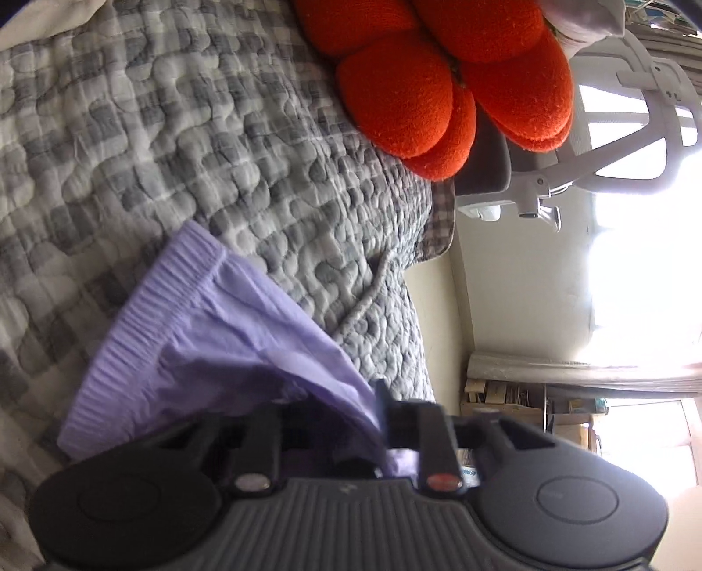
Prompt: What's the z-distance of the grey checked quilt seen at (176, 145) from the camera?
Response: 13.0 cm

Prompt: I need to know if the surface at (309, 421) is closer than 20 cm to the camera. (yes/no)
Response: yes

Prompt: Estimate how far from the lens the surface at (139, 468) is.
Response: 5.6 cm

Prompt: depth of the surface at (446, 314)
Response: 208.5 cm

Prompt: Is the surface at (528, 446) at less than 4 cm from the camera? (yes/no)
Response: no

